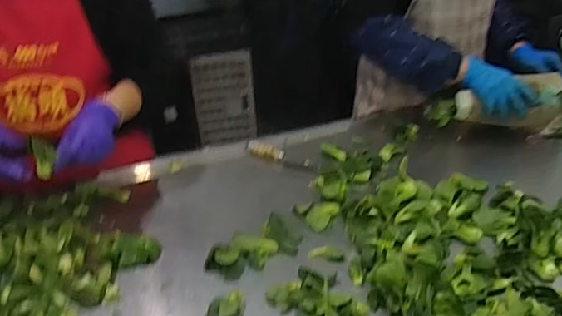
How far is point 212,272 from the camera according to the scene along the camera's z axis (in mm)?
816

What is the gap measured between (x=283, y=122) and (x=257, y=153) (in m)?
1.289

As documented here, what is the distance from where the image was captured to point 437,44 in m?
1.026

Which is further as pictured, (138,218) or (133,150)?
(133,150)

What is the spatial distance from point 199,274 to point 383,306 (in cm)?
31.1

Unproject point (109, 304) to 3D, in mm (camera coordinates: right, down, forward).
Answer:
(-275, 235, 767)

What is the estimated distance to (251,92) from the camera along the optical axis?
2.431 meters

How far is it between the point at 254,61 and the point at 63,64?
149.9cm

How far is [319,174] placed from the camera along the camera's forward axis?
3.330 ft

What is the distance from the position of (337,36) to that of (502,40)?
933 millimetres

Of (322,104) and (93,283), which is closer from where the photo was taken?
(93,283)

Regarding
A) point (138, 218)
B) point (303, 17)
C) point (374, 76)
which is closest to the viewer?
point (138, 218)

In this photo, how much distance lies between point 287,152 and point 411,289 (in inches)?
18.38

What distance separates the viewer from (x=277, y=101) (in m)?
2.356

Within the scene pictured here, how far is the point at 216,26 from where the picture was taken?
7.576ft

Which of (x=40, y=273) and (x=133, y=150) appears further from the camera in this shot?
(x=133, y=150)

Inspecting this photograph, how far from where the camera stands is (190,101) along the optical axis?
8.226 ft

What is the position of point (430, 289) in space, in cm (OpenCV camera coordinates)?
(22.4, 19.8, 71.8)

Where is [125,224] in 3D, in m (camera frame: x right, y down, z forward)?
(-0.304, 0.131, 0.933)

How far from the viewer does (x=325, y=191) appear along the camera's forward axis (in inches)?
36.30

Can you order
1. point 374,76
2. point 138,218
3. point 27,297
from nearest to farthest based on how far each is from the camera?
point 27,297
point 138,218
point 374,76

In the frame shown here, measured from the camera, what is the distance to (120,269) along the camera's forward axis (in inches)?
32.21

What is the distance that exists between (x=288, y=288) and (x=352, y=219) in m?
0.188
